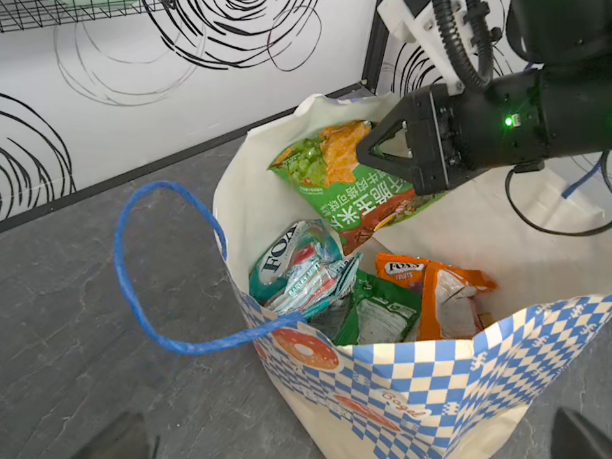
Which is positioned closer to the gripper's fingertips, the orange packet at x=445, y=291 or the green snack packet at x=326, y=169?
The green snack packet
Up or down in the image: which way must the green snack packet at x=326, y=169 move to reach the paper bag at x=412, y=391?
Down
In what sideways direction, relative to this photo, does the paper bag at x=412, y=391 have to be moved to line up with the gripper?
Left
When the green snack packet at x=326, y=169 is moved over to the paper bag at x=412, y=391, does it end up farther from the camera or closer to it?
Closer
